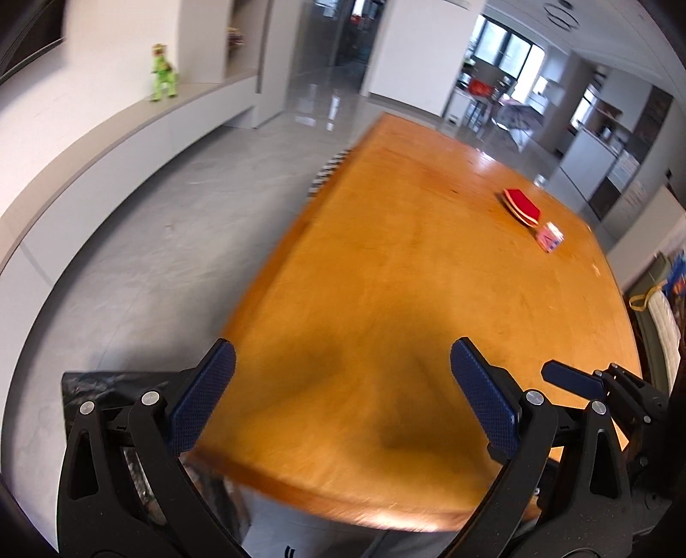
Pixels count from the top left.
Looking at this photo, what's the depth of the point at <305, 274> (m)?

0.2 m

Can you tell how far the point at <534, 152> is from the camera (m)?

3.2 m

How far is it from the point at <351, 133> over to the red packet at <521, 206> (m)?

1.3 m

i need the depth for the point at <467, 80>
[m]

2.2 m

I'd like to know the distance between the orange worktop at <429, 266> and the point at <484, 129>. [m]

3.9 m

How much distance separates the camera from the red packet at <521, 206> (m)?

0.4 m

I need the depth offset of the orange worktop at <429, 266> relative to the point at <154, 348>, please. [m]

-0.3 m

